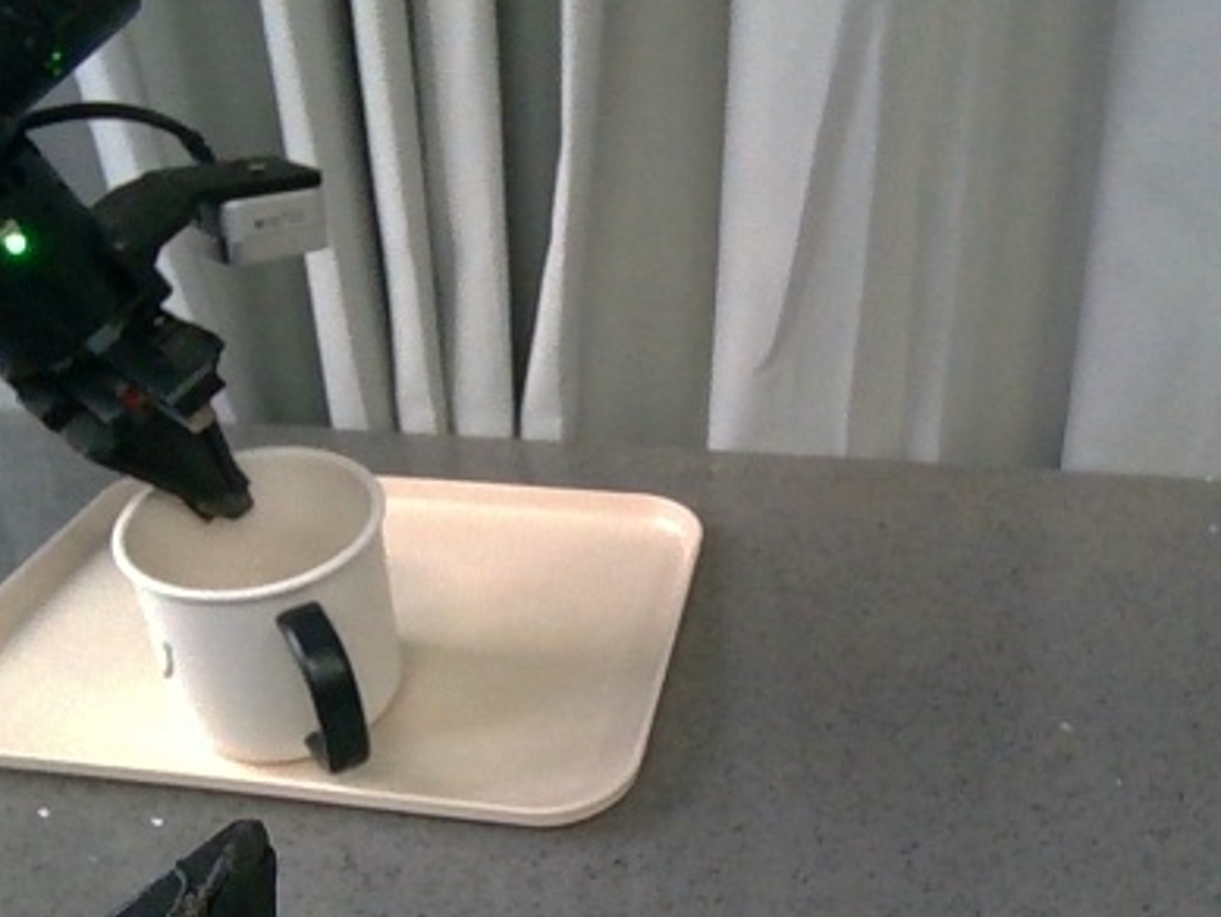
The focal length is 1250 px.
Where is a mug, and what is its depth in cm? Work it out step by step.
Position in the image: (268, 613)
Edges: (162, 662), (387, 574)
Apparent span = sqrt((387 - 162)**2 + (662 - 574)**2) = 242 px
True span ~ 8.7 cm
Depth = focal length * true span / apparent span = 1250 * 8.7 / 242 = 44.9 cm
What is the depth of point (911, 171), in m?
0.586
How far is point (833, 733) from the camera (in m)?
0.492
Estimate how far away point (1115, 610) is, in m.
0.567
